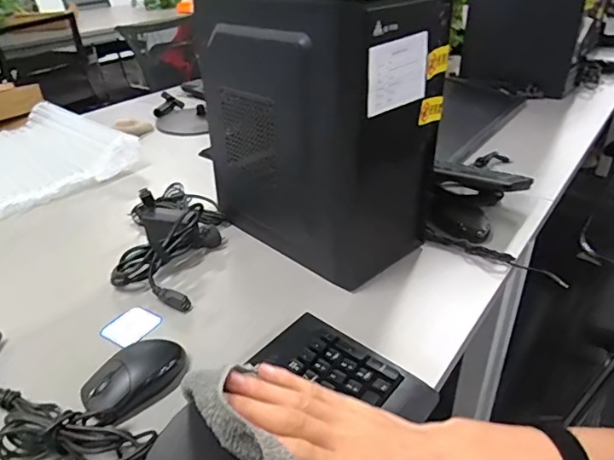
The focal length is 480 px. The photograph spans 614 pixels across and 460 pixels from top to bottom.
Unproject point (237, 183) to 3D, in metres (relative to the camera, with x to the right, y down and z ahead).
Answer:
(-0.106, -0.071, 0.723)

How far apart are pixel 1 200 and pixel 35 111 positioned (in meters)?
0.499

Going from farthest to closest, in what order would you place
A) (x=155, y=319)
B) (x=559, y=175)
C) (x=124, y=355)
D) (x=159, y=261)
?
(x=559, y=175)
(x=159, y=261)
(x=155, y=319)
(x=124, y=355)

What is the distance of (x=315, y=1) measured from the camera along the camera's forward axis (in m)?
0.485

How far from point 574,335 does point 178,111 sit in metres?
1.334

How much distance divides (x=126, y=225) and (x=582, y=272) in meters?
1.734

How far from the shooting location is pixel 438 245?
72.6cm

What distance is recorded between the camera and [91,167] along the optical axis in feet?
3.075

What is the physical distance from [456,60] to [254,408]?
5.614ft

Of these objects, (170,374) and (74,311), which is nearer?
(170,374)

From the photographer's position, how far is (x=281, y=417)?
0.993 feet

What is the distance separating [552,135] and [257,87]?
3.923 ft

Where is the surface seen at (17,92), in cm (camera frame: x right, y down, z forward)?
(-142.7, -67.9, 226.1)

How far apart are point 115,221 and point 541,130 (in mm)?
1249

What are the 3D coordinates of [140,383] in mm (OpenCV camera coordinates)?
(-169, 156, 479)

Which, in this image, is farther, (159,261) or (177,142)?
(177,142)

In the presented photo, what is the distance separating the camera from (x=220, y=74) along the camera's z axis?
25.12 inches

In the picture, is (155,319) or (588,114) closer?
(155,319)

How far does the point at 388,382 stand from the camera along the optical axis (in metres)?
0.475

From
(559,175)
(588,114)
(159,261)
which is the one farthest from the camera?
(559,175)

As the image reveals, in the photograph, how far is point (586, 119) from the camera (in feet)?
4.743

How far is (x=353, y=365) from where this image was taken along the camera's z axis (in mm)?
491

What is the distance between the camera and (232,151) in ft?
2.270
